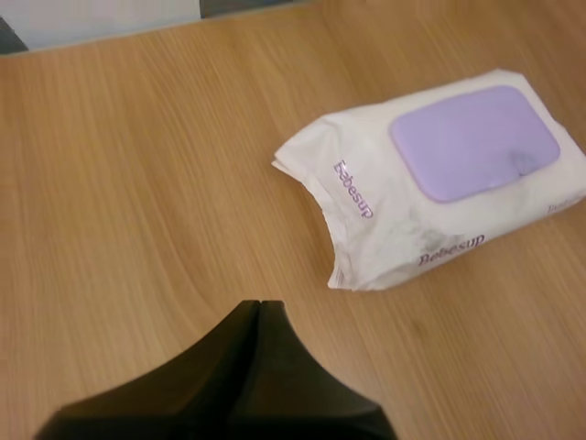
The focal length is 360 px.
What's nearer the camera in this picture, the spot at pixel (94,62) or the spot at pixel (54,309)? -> Closer: the spot at pixel (54,309)
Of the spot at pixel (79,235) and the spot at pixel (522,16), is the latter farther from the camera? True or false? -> True.
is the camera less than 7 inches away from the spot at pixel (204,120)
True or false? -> False.
